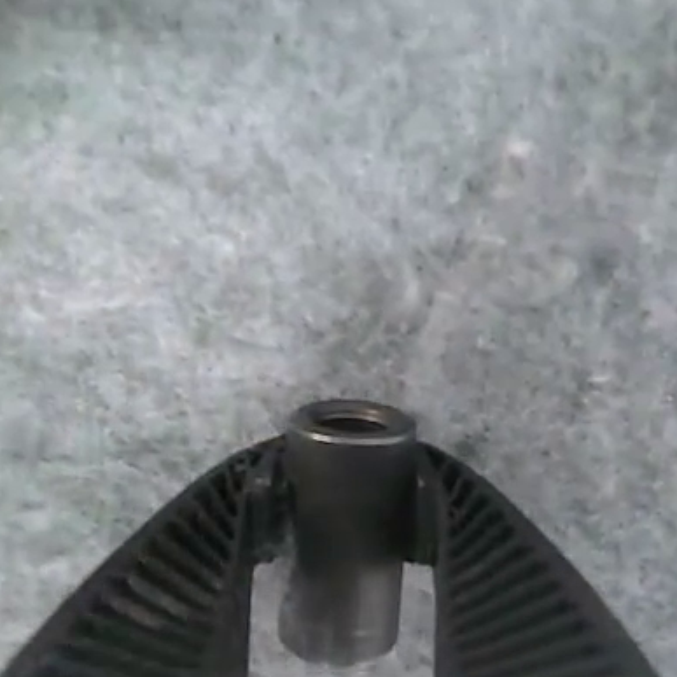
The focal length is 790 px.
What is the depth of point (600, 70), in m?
0.12
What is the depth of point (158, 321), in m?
0.13
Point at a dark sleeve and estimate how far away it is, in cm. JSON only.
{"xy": [345, 511], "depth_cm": 11.1}
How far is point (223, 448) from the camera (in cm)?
13.2
